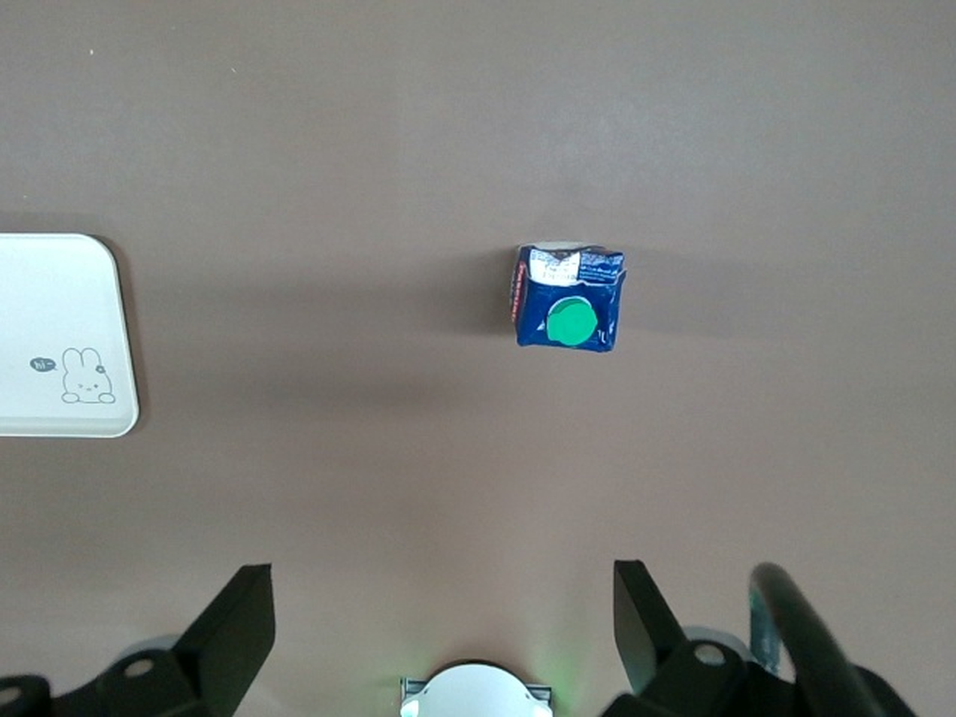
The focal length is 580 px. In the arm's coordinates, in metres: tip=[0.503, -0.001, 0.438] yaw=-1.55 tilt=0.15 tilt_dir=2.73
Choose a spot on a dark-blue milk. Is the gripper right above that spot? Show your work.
Dark-blue milk: pixel (568, 298)
Going straight down, the gripper lands at: (494, 310)
Gap right in the image ~ 0.055 m
Gap up in the image ~ 0.043 m
Image right, in the arm's axes = (cos(yaw), sin(yaw)) = (cos(-1.55), sin(-1.55)) = (0.021, -1.000)
Image up, in the arm's axes = (-sin(yaw), cos(yaw)) = (1.000, 0.021)
Move = gap right * image right + gap up * image up = 0.055 * (0.021, -1.000) + 0.043 * (1.000, 0.021) = (0.044, -0.054) m
Target = tip + move = (0.503, -0.001) + (0.044, -0.054) = (0.547, -0.055) m
Length of the move = sqrt(0.044**2 + (-0.054)**2) = 0.070 m
Lined up (within 0.02 m)? 0.070 >= 0.02, so no
